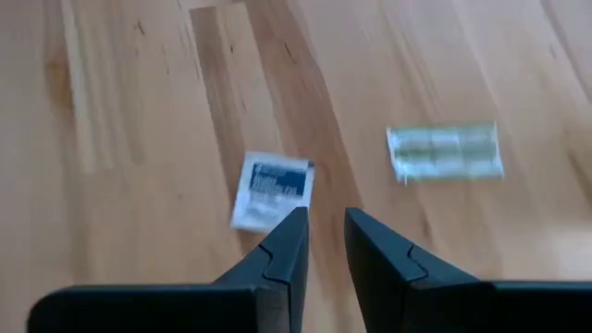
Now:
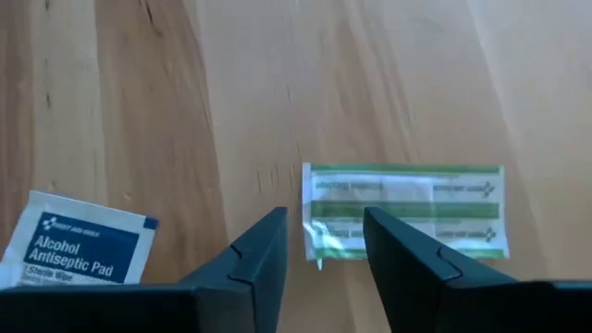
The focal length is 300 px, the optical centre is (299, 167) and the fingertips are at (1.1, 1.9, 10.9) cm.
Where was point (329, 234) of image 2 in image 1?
[406, 166]
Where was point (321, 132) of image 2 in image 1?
[393, 109]
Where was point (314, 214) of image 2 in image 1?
[396, 155]
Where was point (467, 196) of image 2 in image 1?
[477, 138]
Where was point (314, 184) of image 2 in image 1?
[394, 139]
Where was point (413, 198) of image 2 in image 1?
[448, 144]
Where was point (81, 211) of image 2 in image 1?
[273, 159]
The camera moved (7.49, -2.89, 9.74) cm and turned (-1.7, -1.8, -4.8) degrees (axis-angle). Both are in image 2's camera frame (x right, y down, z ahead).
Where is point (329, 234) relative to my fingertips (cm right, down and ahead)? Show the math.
In image 1: (406, 166)
Lens distortion: small
Corrected for the turn = (406, 166) rotated by (1.7, 1.8, 4.8) degrees = (417, 167)
Parallax in x = 417 − 329 = 88 px
Pixels from centre = 417 − 299 = 118 px
Depth = (focal length × move right − pixels from centre × move ahead) ÷ parallax = (300 × 7.49 − 118 × 9.74) ÷ 88 = (2247 − 1149.32) ÷ 88 = 1097.68 ÷ 88 = 12.5 cm
Right of the camera = (x − centre x) × depth ÷ focal length = (329 − 299) × 12.5 ÷ 300 = 1.2 cm
Down from the camera = (y − centre y) × depth ÷ focal length = (234 − 167) × 12.5 ÷ 300 = 2.8 cm
Offset = (right, down, depth) − fingertips = (1.2, 2.8, 12.5) − (1.1, 1.9, 10.9) = (0.1, 0.9, 1.6) cm
Would closing now pinch that exact spot? maybe
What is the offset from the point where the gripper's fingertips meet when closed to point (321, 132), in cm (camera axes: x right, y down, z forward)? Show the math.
In image 1: (393, 109)
Lens distortion: small
Corrected for the turn = (393, 109) rotated by (1.7, 1.8, 4.8) degrees = (409, 108)
Parallax in x = 409 − 321 = 88 px
Pixels from centre = 409 − 299 = 110 px
Depth = (focal length × move right − pixels from centre × move ahead) ÷ parallax = (300 × 7.49 − 110 × 9.74) ÷ 88 = (2247 − 1071.4) ÷ 88 = 1175.6 ÷ 88 = 13.4 cm
Right of the camera = (x − centre x) × depth ÷ focal length = (321 − 299) × 13.4 ÷ 300 = 1.0 cm
Down from the camera = (y − centre y) × depth ÷ focal length = (132 − 167) × 13.4 ÷ 300 = -1.6 cm
Offset = (right, down, depth) − fingertips = (1.0, -1.6, 13.4) − (1.1, 1.9, 10.9) = (-0.1, -3.5, 2.5) cm
Would closing now pinch that exact spot? no
